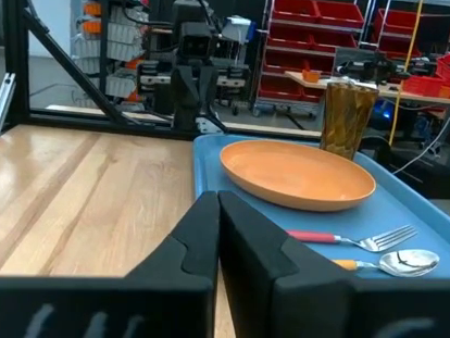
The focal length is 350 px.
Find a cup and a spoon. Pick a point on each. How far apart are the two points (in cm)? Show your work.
Cup: pixel (349, 99), depth ≈ 62.2 cm
Spoon: pixel (408, 263), depth ≈ 37.7 cm
Gap in the image plane ≈ 21.5 cm
Depth gap = 62.2 - 37.7 = 24.5 cm
Straight-line distance = sqrt(gap in the image plane^2 + depth gap^2) = sqrt(21.5^2 + 24.5^2) = 32.6 cm
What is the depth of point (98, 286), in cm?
3.5
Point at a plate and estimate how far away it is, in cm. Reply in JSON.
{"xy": [296, 175], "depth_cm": 61.1}
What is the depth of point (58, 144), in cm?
66.1
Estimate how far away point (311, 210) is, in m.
0.48
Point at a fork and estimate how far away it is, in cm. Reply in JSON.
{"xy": [388, 239], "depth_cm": 44.9}
